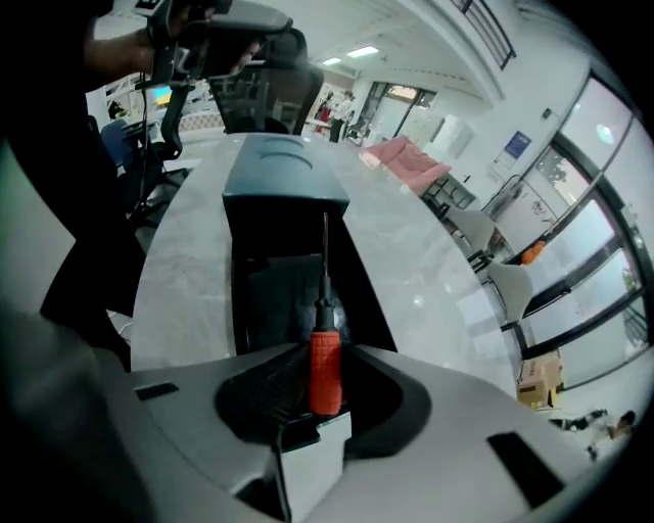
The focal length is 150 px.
Along the camera's viewing axis, point x=206, y=313 is 14.0 cm out.
Relative to the camera, point x=442, y=360 sits at a depth of 18.3 cm.
In this photo, of point x=369, y=141 and the screwdriver located at x=325, y=371, the one closer to the camera is the screwdriver located at x=325, y=371.
The direct distance between point x=369, y=141 and the screwdriver located at x=325, y=371 works out to 565.8 cm.
